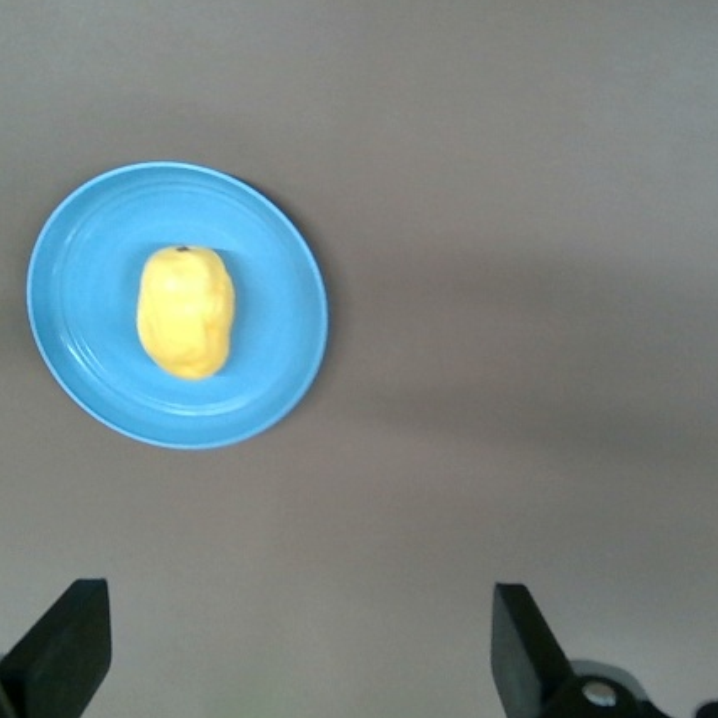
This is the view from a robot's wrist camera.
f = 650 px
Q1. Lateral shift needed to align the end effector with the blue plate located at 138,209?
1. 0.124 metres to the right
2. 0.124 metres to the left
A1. 2.

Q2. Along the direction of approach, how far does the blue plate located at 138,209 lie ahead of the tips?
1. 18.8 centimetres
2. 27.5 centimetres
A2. 2.

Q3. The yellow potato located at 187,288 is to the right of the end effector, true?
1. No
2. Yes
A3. 1.

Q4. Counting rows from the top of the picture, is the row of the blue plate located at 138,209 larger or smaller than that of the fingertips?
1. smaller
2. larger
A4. 1.

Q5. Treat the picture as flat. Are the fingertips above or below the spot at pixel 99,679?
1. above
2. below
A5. 1.

